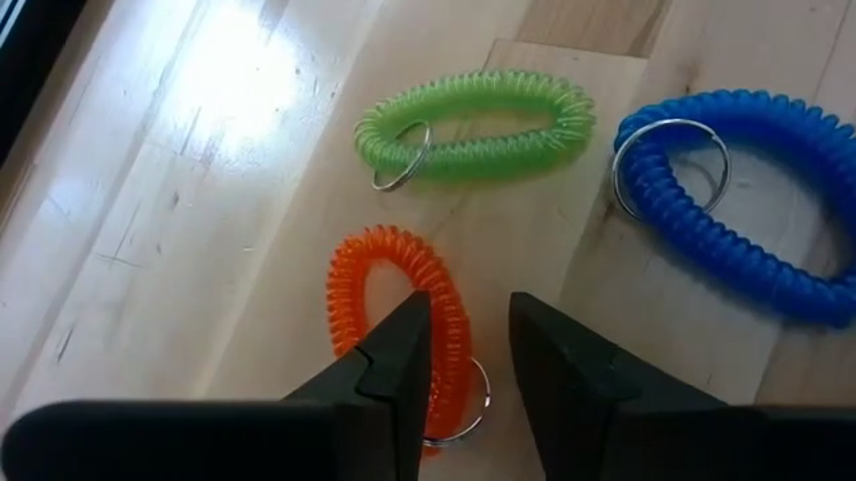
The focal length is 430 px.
from the fingertips, is the orange coil at (391, 245) under 4.5 cm away
Return a boolean.
true
how should u move the fingers to reach the blue coil at (771, 122) (side, height, depth)
No need to be exact.
right by 6 cm, then up by 5 cm, then back by 0 cm
